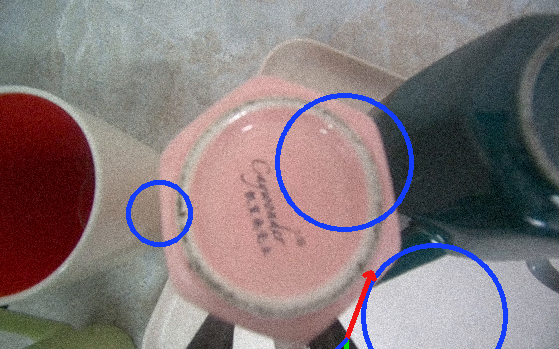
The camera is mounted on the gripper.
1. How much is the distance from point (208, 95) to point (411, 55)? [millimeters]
183
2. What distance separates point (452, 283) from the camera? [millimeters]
149
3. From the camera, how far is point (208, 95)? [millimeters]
170
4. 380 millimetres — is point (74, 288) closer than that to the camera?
Yep.
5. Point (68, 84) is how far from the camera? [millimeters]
172
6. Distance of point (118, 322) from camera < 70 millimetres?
Nope.
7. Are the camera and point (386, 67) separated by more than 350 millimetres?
Nope.
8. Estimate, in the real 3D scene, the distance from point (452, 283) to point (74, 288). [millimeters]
294
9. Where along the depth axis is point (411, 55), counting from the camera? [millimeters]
173
